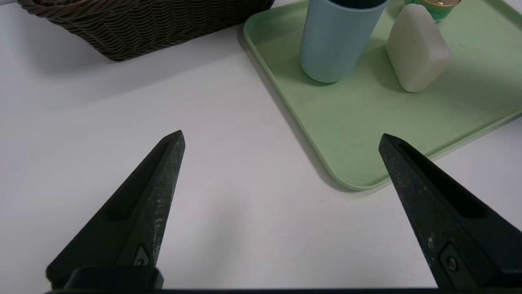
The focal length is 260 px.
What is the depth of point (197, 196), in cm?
25.1
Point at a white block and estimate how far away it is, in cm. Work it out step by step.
Location: (417, 49)
Edge pixels: (398, 15), (432, 81)
Size in the image = sqrt((432 - 398)**2 + (81 - 15)**2) = 74 px
True size ~ 8.7 cm
Depth = focal length * true size / size in the image = 260 * 8.7 / 74 = 30.6 cm
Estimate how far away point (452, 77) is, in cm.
32.8
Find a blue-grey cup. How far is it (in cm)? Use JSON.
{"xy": [341, 19], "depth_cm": 23.0}
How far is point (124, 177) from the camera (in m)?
0.257
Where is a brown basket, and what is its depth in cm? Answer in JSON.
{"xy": [129, 27], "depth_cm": 27.5}
